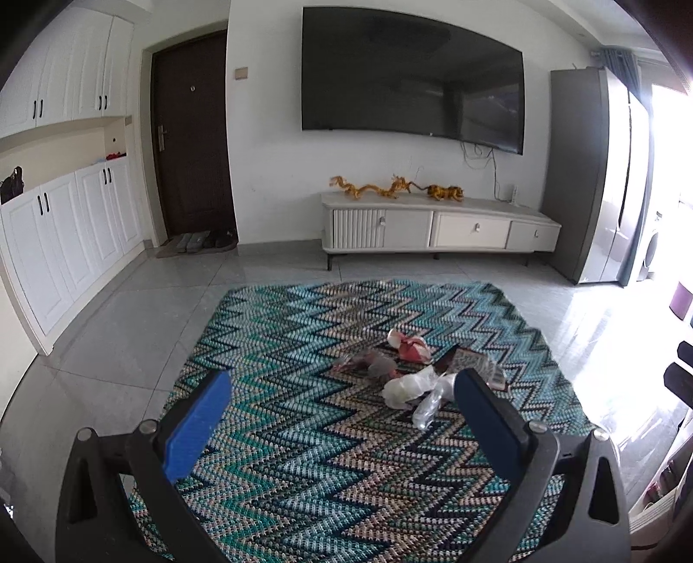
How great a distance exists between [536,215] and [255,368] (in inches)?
83.61

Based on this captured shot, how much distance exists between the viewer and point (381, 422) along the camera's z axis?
27.9 cm

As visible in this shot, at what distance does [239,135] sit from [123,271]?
145.0cm

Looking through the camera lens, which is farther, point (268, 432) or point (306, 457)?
point (268, 432)

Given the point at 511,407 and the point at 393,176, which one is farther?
the point at 393,176

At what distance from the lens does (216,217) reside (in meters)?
2.180

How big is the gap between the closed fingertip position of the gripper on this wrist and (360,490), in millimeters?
180

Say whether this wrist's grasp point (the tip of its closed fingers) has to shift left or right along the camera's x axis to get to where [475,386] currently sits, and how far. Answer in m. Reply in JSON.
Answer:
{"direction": "right", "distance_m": 0.052}

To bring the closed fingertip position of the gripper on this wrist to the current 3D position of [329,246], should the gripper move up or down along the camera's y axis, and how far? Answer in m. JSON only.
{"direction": "up", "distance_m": 0.292}

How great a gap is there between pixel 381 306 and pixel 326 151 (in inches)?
52.56

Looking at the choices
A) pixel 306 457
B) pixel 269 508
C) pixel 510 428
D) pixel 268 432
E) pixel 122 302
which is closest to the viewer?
pixel 510 428

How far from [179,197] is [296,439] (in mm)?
2544

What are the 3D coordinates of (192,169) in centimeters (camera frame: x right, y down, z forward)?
(-134.8, -109.0, 192.9)

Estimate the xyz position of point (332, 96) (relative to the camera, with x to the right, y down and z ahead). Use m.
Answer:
(-0.058, -1.123, 1.231)

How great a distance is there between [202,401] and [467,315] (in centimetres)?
45.5

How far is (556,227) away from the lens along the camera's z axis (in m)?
1.531

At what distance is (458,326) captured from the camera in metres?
0.421

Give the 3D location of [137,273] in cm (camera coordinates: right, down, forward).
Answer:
(-163.2, -14.0, 164.4)

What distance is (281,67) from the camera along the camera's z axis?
115.0 centimetres

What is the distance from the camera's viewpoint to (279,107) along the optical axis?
1.292 m

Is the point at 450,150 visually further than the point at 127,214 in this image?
No

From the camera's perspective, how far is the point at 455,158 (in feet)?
5.040

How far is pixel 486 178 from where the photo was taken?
1.618 m

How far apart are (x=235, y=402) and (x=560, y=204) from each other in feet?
7.865

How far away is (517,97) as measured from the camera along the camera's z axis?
120.8cm

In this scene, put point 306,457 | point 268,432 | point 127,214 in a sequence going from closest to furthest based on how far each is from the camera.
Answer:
point 306,457 → point 268,432 → point 127,214

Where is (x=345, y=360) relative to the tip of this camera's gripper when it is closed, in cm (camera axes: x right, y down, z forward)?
(0.4, 5.3, 20.5)
